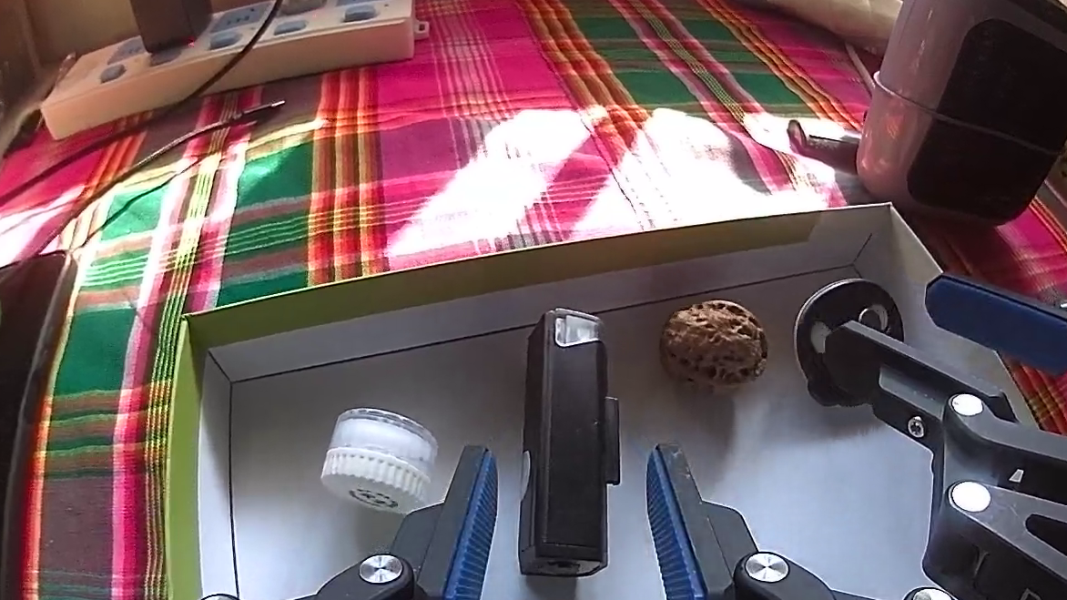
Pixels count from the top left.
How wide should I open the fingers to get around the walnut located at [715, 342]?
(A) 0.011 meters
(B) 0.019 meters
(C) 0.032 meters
C
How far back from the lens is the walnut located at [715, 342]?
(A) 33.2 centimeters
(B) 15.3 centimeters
B
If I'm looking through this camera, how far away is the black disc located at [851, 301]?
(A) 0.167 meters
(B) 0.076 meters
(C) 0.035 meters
A
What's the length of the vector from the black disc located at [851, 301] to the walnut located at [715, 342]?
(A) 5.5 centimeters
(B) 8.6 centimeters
A
